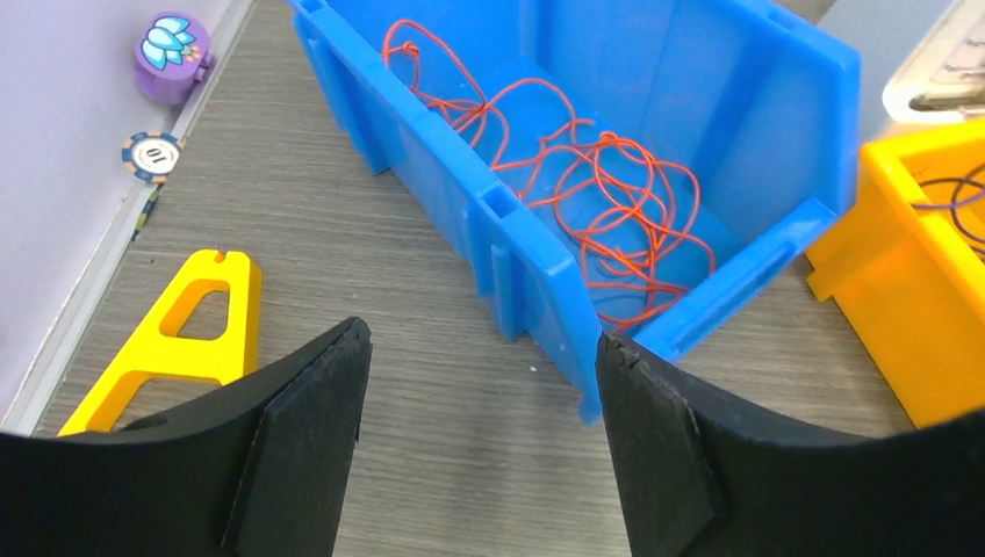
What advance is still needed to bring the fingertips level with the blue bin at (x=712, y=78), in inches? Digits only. 5.4
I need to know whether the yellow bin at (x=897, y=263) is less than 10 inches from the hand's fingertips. Yes.
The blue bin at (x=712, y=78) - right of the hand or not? Yes.
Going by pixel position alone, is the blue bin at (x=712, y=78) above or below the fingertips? Above.
